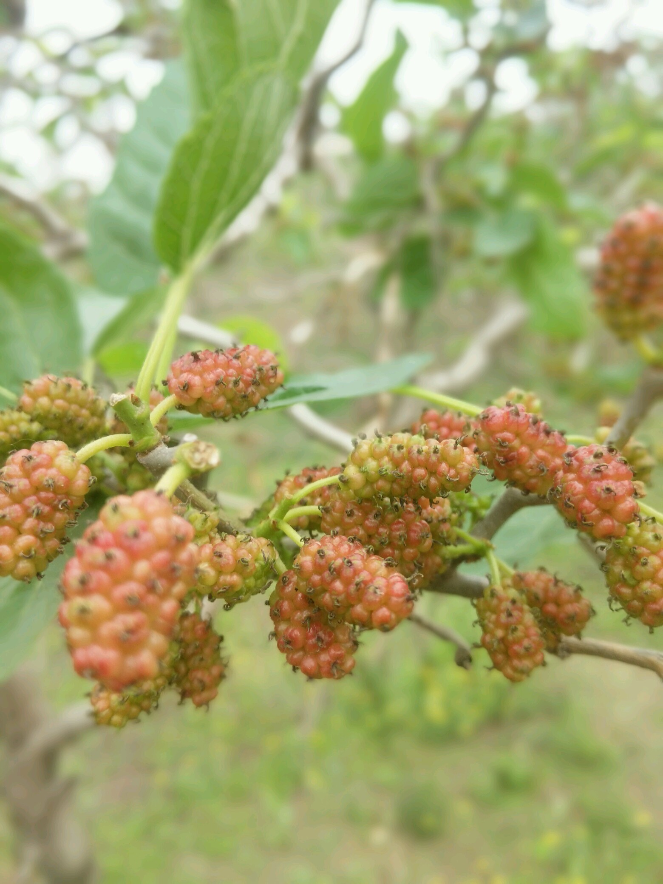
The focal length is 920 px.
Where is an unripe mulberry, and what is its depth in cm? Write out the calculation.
Pixel: (126, 590)
Edge pixels: (103, 683), (153, 491)
Apparent span = √((153 − 103)² + (683 − 491)²) = 198 px
Real span ≈ 2.1 cm
Distance from the camera = focal length × real span ÷ apparent span = 920 × 2.1 ÷ 198 = 9.8 cm
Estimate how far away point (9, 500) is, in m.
0.115
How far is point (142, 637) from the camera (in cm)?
9.5
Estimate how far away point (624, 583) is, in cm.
12.3
